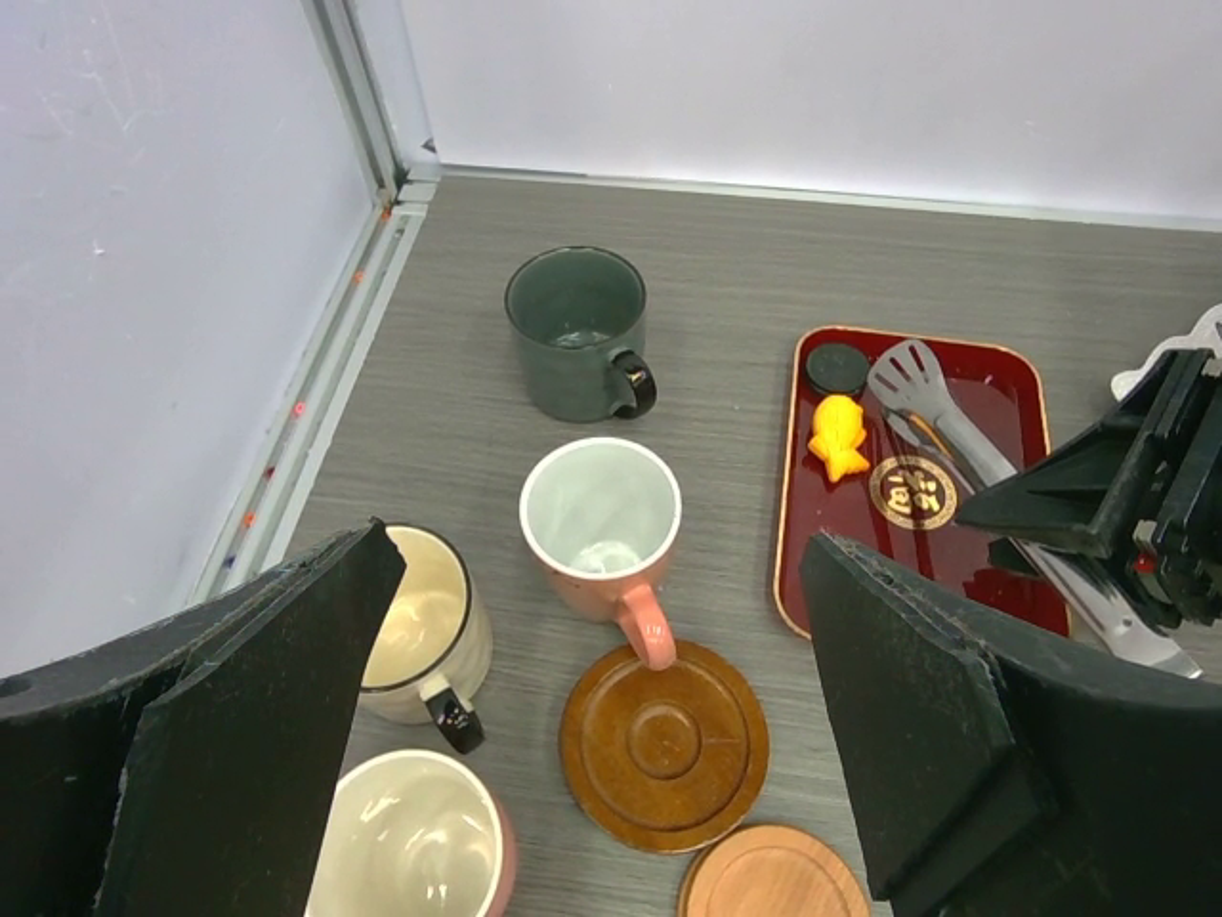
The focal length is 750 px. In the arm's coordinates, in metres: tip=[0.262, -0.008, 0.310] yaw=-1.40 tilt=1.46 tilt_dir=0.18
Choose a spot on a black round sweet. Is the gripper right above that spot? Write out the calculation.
Black round sweet: pixel (837, 367)
Where the gripper would land: (623, 799)
Offset right in the image ≈ 0.155 m
Offset up in the image ≈ 0.280 m
Image right, in the arm's axes = (cos(yaw), sin(yaw)) = (cos(-1.40), sin(-1.40)) = (0.170, -0.985)
Image up, in the arm's axes = (-sin(yaw), cos(yaw)) = (0.985, 0.170)
Move = offset right × image right + offset up × image up = 0.155 × (0.170, -0.985) + 0.280 × (0.985, 0.170) = (0.302, -0.105) m
Goal = tip + move = (0.262, -0.008) + (0.302, -0.105) = (0.564, -0.113) m
Distance to move = √(0.302² + (-0.105)²) = 0.320 m
Lined up (within 0.02 m)? 0.320 ≥ 0.02, so no
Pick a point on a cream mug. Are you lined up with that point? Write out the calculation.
Cream mug: pixel (440, 602)
Where the gripper would land: (623, 799)
Offset right in the image ≈ -0.107 m
Offset up in the image ≈ 0.110 m
Image right, in the arm's axes = (cos(yaw), sin(yaw)) = (cos(-1.40), sin(-1.40)) = (0.170, -0.985)
Image up, in the arm's axes = (-sin(yaw), cos(yaw)) = (0.985, 0.170)
Move = offset right × image right + offset up × image up = -0.107 × (0.170, -0.985) + 0.110 × (0.985, 0.170) = (0.090, 0.124) m
Goal = tip + move = (0.262, -0.008) + (0.090, 0.124) = (0.352, 0.116) m
Distance to move = √(0.090² + 0.124²) = 0.153 m
Lined up (within 0.02 m)? 0.153 ≥ 0.02, so no
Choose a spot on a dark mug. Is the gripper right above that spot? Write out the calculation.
Dark mug: pixel (575, 300)
Where the gripper would land: (623, 799)
Offset right in the image ≈ -0.028 m
Offset up in the image ≈ 0.317 m
Image right, in the arm's axes = (cos(yaw), sin(yaw)) = (cos(-1.40), sin(-1.40)) = (0.170, -0.985)
Image up, in the arm's axes = (-sin(yaw), cos(yaw)) = (0.985, 0.170)
Move = offset right × image right + offset up × image up = -0.028 × (0.170, -0.985) + 0.317 × (0.985, 0.170) = (0.307, 0.081) m
Goal = tip + move = (0.262, -0.008) + (0.307, 0.081) = (0.569, 0.073) m
Distance to move = √(0.307² + 0.081²) = 0.318 m
Lined up (within 0.02 m)? 0.318 ≥ 0.02, so no
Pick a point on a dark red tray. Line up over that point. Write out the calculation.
Dark red tray: pixel (898, 507)
Where the gripper would land: (623, 799)
Offset right in the image ≈ 0.179 m
Offset up in the image ≈ 0.175 m
Image right, in the arm's axes = (cos(yaw), sin(yaw)) = (cos(-1.40), sin(-1.40)) = (0.170, -0.985)
Image up, in the arm's axes = (-sin(yaw), cos(yaw)) = (0.985, 0.170)
Move = offset right × image right + offset up × image up = 0.179 × (0.170, -0.985) + 0.175 × (0.985, 0.170) = (0.203, -0.147) m
Goal = tip + move = (0.262, -0.008) + (0.203, -0.147) = (0.465, -0.155) m
Distance to move = √(0.203² + (-0.147)²) = 0.251 m
Lined up before the move (within 0.02 m)? 0.251 ≥ 0.02, so no
